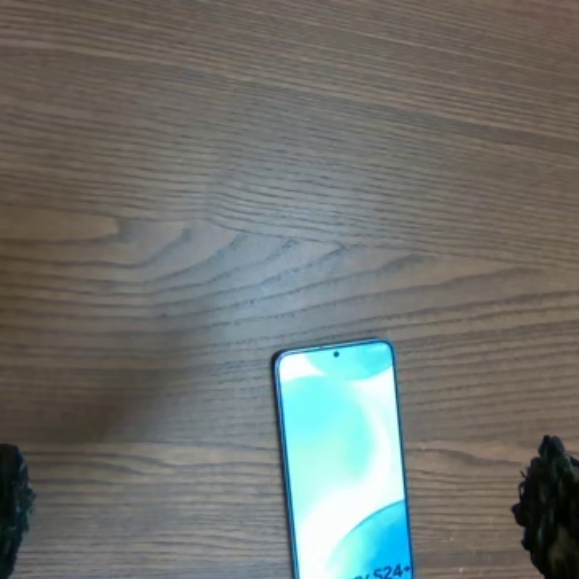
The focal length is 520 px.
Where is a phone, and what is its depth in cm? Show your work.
Pixel: (336, 383)
Edges: (285, 468), (402, 457)
Apparent size = √((402 - 285)² + (468 - 457)²) = 118 px
Physical size ≈ 7.3 cm
Distance from the camera = focal length × physical size / apparent size = 520 × 7.3 / 118 = 32.2 cm
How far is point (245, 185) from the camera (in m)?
0.305
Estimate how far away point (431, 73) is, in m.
0.339
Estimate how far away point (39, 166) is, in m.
0.276
